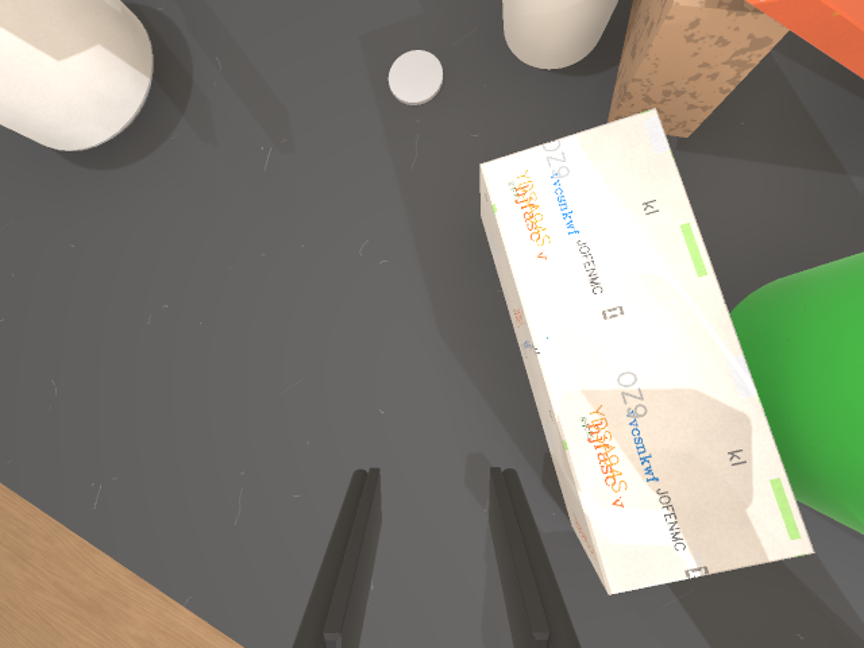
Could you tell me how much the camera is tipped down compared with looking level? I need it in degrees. Approx. 82°
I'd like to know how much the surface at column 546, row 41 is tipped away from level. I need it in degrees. Approx. 86°
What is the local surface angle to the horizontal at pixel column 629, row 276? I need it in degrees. Approx. 0°
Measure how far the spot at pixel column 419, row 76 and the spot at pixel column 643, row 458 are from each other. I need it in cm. Approx. 16.3 centimeters
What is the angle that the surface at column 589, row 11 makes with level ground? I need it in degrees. Approx. 87°
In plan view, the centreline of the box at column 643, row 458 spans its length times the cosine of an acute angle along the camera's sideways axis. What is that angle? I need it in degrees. Approx. 75°
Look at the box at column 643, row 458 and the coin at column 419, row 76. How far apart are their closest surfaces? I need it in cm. Approx. 5.4 centimeters
